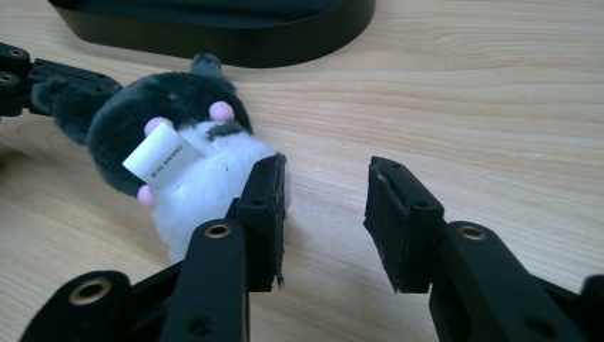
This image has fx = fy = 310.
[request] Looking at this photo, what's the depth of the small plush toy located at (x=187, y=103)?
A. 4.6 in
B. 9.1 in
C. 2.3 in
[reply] A.
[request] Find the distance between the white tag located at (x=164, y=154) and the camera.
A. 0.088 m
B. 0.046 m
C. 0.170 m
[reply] A.
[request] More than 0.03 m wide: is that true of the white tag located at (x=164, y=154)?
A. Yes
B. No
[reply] B.
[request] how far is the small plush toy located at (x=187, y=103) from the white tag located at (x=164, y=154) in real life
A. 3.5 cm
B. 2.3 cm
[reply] A.
